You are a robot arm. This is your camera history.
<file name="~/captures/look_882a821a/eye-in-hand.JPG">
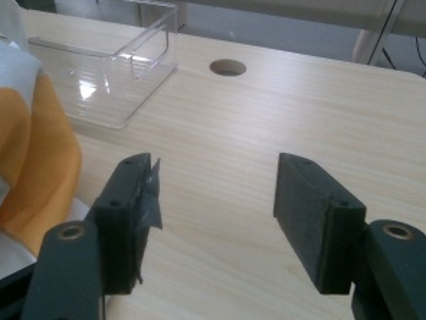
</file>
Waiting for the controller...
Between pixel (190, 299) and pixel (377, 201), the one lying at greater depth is pixel (377, 201).
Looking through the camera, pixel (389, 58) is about 1.748m away.
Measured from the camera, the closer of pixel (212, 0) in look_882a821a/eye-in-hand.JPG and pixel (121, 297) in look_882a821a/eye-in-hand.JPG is pixel (121, 297) in look_882a821a/eye-in-hand.JPG.
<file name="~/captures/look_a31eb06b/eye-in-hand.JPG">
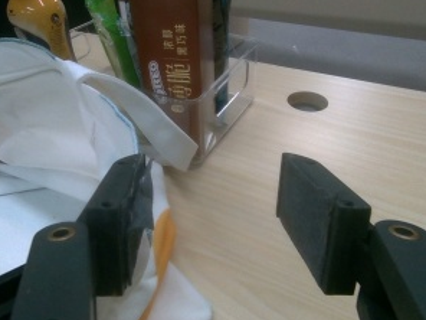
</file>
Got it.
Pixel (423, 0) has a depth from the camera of 1.252m.
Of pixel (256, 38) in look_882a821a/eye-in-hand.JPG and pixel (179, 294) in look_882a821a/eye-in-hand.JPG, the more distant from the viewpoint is pixel (256, 38) in look_882a821a/eye-in-hand.JPG.
